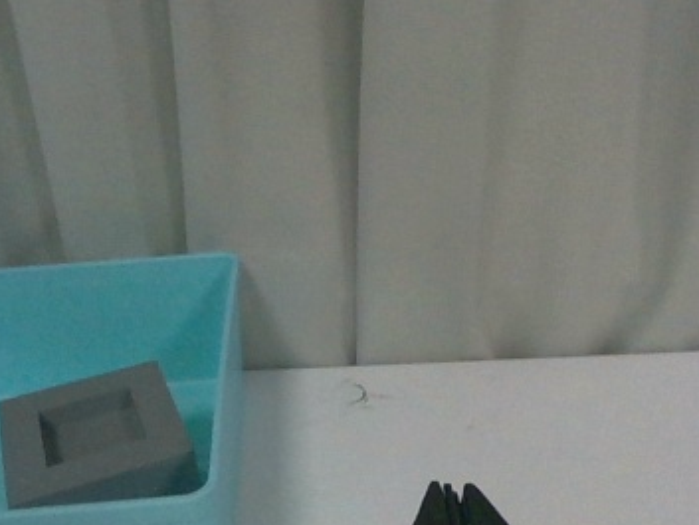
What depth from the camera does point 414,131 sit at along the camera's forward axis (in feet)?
1.601

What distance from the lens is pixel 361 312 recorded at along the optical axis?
0.567 meters

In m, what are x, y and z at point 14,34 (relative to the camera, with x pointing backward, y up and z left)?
(-0.479, 0.135, 0.199)

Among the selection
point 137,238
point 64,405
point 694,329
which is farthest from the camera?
point 694,329

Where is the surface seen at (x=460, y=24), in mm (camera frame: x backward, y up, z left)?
(-455, 133, -63)

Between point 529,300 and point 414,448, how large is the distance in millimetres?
145

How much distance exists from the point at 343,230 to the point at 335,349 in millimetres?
101

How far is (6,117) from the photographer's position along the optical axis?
1.625ft

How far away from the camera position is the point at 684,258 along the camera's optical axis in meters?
0.551

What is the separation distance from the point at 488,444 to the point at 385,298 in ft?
0.411

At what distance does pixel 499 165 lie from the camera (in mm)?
510

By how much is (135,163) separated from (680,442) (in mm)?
396

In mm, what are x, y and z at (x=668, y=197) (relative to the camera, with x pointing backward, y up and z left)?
(-529, 43, -214)

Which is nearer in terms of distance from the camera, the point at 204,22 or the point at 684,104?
the point at 204,22

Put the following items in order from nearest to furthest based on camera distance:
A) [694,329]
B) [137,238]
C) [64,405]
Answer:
[64,405], [137,238], [694,329]

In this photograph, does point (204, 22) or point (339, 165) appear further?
point (339, 165)

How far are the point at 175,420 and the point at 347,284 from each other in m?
0.187

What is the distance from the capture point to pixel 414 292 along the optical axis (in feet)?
1.828

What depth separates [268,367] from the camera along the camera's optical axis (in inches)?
23.36

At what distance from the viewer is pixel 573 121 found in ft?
1.633

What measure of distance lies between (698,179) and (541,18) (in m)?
0.154

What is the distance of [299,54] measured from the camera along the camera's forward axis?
0.474 m

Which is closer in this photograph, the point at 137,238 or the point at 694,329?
the point at 137,238
